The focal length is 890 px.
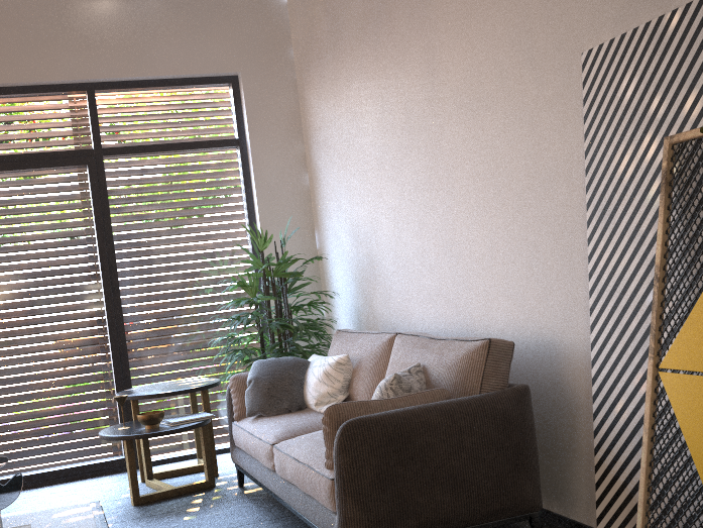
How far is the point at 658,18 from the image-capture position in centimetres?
314

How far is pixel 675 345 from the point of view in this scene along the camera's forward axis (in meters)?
2.91

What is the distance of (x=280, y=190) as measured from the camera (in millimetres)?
6990

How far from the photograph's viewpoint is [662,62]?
3.12 metres

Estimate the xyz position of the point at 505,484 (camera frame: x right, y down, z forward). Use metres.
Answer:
(0.65, 0.93, 3.76)

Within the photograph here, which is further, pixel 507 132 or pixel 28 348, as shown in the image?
pixel 28 348

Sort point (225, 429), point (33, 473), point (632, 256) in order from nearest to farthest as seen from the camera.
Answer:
point (632, 256) → point (33, 473) → point (225, 429)

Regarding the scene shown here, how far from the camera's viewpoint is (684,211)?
9.73 feet

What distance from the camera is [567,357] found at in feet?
12.8

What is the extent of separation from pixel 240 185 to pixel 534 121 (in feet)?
11.6

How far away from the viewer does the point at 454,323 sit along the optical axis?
4.91 m

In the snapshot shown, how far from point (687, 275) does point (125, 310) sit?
4.67 metres

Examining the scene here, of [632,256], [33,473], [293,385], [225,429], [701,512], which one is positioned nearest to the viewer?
[701,512]

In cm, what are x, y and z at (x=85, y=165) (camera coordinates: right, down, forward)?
(-198, -73, 660)

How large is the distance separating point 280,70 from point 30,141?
1.98 metres

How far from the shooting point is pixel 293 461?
4.21 meters

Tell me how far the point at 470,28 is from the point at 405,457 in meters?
2.11

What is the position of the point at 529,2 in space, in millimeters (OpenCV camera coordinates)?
(759, -1118, 3893)

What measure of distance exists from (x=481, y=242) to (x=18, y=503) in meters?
3.63

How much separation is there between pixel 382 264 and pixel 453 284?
100 cm

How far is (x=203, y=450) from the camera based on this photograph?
5.72 metres

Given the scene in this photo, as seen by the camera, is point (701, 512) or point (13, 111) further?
point (13, 111)

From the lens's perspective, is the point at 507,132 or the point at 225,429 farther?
the point at 225,429
